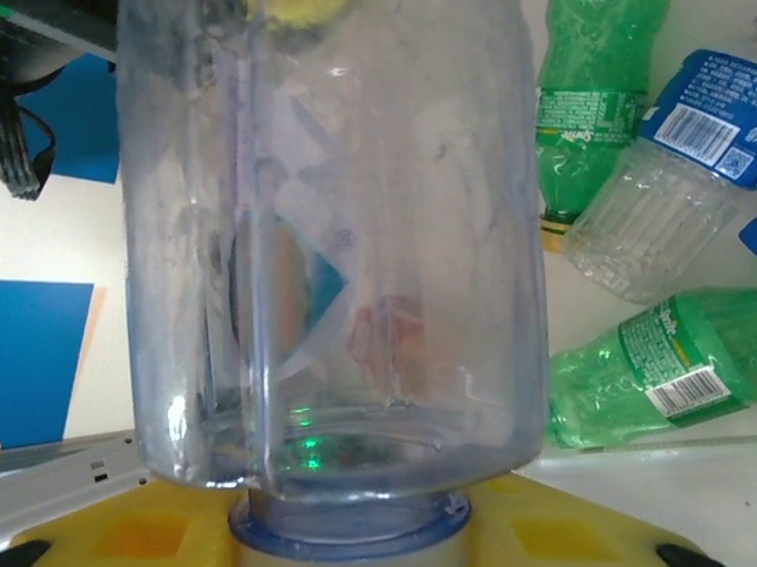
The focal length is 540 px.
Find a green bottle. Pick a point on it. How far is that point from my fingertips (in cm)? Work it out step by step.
Where the fingertips would meet: pixel (353, 483), depth: about 9.4 cm
Green bottle: pixel (698, 358), depth: about 24.7 cm
Ahead = object depth - fingertip depth = 24.7 - 9.4 = 15.3 cm
Right of the fingertips: about 16.2 cm
Down from the fingertips: about -0.2 cm
Total distance = sqrt(ahead^2 + right^2 + down^2) = sqrt(15.3^2 + 16.2^2 + (-0.2)^2) = 22.3 cm
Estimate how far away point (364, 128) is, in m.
0.071
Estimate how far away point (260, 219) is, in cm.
6.9
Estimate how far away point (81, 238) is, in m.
0.596
